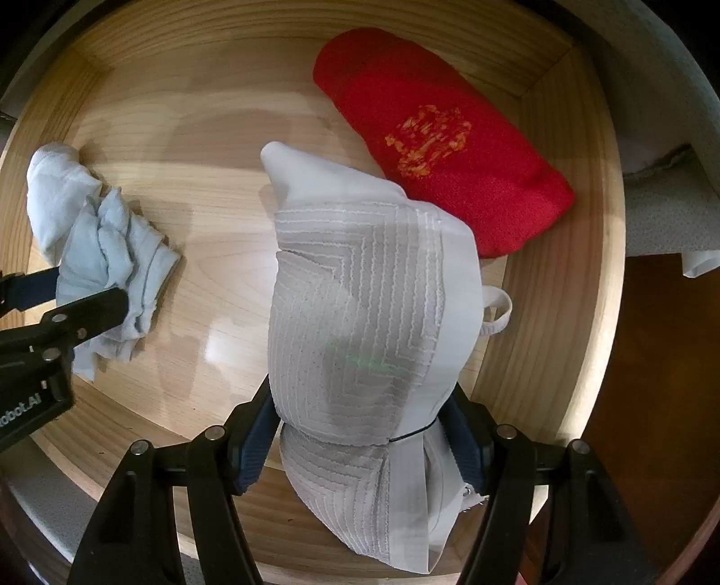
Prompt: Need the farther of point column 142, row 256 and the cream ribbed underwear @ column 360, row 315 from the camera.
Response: Point column 142, row 256

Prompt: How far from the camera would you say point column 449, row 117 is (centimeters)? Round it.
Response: 8 cm

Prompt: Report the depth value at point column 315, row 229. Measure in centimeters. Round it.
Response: 7 cm

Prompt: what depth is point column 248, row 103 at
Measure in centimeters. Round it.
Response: 10 cm

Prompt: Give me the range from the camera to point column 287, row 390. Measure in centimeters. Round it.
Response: 8 cm

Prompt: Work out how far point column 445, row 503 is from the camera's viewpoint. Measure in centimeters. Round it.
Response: 8 cm

